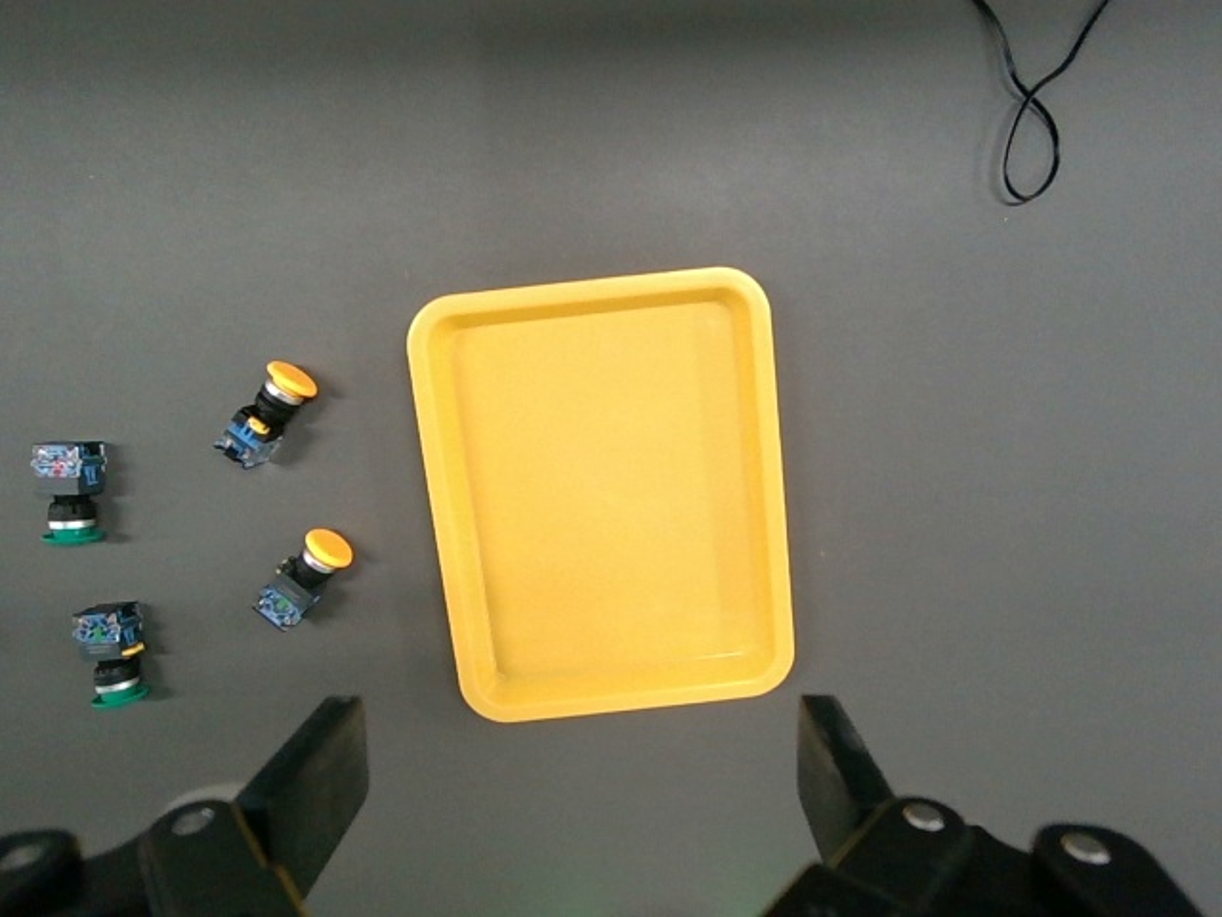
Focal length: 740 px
Input: Width of the yellow tray seen at 600,430 please. I need it in mm. Digits only.
Output: 262
Input: Distance from the orange-yellow-capped button seen at 291,377 to the yellow tray seen at 600,430, in mm? Digits only.
Output: 234
